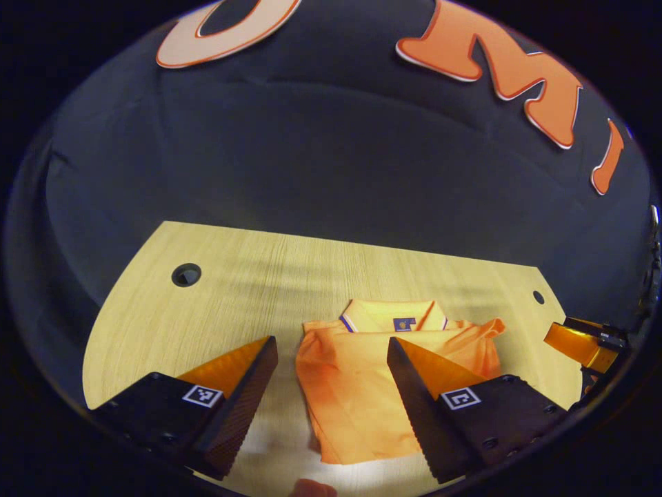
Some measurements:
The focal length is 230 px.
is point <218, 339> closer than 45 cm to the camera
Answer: yes
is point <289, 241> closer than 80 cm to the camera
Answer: yes
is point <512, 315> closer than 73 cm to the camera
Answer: yes
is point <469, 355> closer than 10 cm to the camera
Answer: no
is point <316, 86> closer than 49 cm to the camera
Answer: yes
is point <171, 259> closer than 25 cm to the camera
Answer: no
